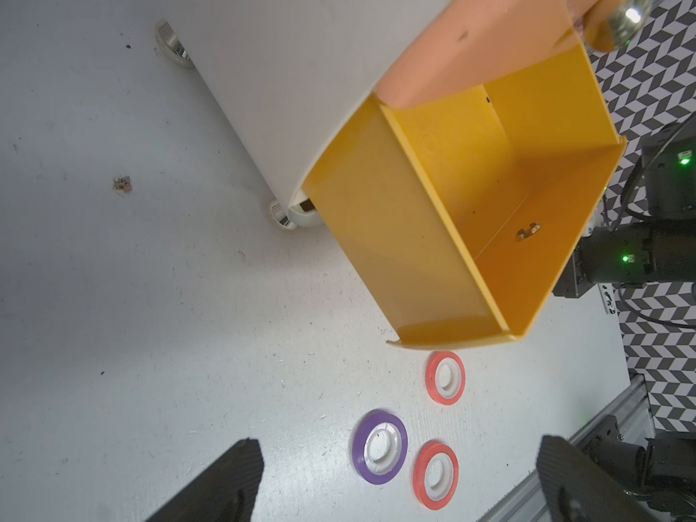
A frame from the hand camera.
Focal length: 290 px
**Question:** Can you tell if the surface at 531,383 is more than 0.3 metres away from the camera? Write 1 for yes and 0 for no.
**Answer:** 1

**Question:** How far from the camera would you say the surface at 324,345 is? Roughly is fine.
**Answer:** approx. 0.25 metres

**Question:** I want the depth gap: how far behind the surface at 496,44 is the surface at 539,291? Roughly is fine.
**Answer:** approx. 0.03 metres

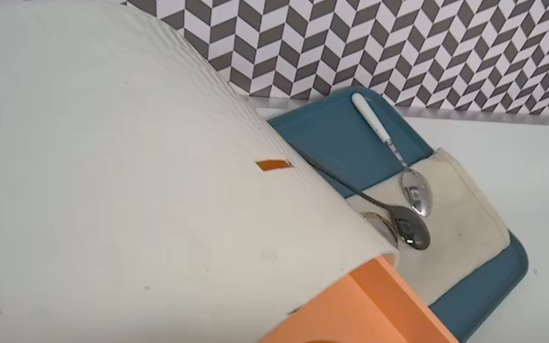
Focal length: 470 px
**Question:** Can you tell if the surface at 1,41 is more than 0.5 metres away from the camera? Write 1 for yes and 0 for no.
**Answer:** 0

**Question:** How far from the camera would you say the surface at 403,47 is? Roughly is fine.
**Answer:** approx. 0.58 metres

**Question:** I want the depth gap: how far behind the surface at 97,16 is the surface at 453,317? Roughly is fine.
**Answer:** approx. 0.22 metres

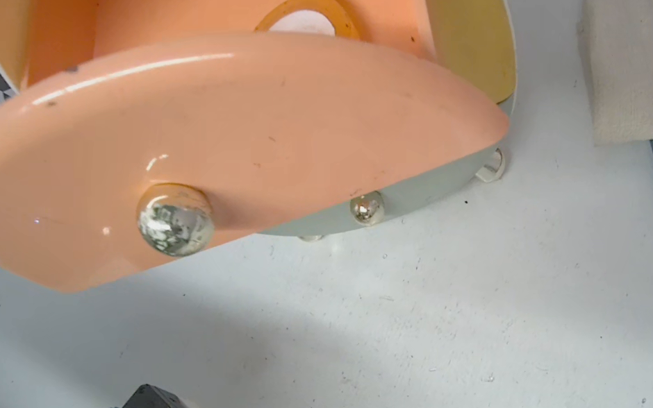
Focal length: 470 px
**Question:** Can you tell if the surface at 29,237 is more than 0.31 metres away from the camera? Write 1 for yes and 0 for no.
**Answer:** 0

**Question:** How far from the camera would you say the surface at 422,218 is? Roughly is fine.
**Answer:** approx. 0.35 metres

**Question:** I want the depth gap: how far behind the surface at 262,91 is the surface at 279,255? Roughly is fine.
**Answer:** approx. 0.27 metres

